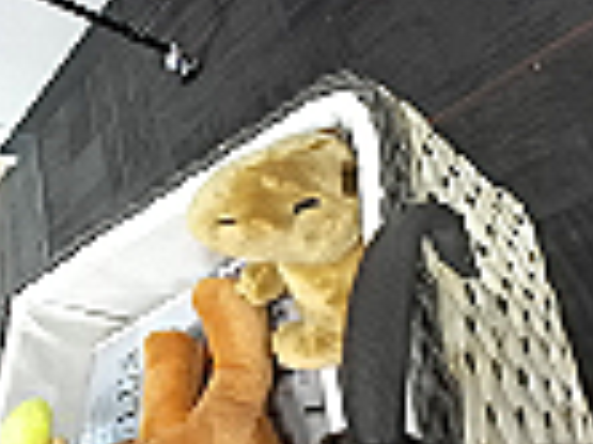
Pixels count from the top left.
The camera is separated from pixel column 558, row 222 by 0.73 metres.
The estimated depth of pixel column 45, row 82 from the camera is 1.85 metres.
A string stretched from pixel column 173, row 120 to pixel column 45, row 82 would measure 0.79 metres.
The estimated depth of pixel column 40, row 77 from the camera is 1.82 metres.
